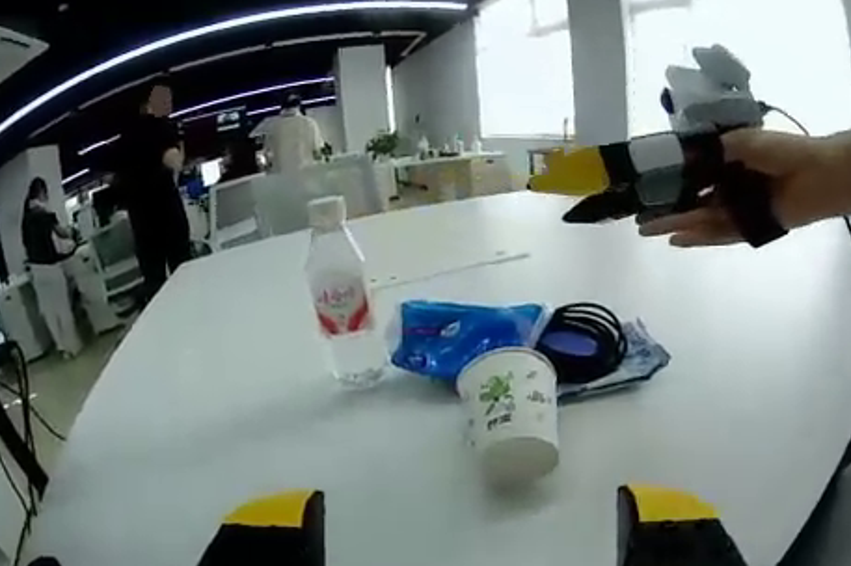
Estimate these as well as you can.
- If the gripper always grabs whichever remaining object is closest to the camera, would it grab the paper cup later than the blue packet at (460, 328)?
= no
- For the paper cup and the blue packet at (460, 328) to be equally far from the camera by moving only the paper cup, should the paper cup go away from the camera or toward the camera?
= away from the camera
